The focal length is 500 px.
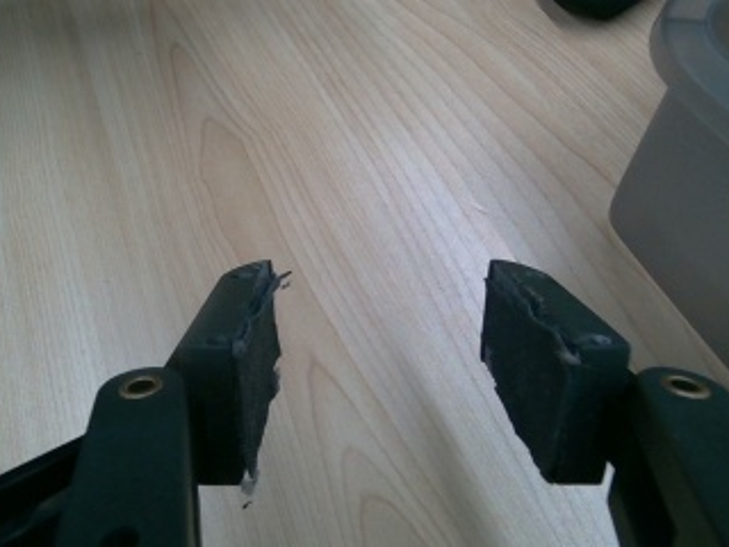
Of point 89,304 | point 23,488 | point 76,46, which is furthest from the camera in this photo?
point 76,46

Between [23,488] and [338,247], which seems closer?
[23,488]

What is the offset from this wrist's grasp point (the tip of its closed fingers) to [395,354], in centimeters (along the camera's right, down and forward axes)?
(0.7, 2.1, 5.7)

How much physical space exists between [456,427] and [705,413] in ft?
0.33

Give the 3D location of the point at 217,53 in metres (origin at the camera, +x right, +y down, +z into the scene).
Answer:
(-0.074, -0.110, 0.243)

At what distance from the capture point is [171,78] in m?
0.24

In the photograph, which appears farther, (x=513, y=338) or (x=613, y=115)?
(x=613, y=115)

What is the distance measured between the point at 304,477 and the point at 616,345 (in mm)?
115

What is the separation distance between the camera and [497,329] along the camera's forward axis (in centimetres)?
9.9

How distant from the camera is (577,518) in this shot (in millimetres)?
144

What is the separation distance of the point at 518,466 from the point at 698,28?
0.397 ft

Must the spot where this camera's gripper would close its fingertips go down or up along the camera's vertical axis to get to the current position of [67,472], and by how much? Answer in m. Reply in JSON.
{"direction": "down", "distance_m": 0.021}

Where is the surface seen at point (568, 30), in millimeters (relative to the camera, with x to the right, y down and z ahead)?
(89, -106, 220)

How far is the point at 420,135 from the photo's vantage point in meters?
0.21

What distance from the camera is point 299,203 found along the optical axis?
0.20m

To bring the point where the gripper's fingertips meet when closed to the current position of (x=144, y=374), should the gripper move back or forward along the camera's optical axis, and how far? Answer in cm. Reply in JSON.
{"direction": "back", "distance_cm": 4.2}

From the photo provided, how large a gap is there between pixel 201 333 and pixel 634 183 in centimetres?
14.1

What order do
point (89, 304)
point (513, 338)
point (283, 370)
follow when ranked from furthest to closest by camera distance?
point (89, 304) → point (283, 370) → point (513, 338)

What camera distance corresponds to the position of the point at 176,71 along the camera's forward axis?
242mm

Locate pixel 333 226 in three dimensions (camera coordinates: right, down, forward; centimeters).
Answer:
(-1.2, -1.8, 19.3)

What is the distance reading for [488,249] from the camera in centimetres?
18.1

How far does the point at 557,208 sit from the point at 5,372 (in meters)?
0.22

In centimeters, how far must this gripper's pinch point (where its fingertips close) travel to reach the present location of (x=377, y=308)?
6.5

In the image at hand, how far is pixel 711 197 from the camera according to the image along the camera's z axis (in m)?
0.13

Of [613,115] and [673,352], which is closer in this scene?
[673,352]

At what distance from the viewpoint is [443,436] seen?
6.17 inches
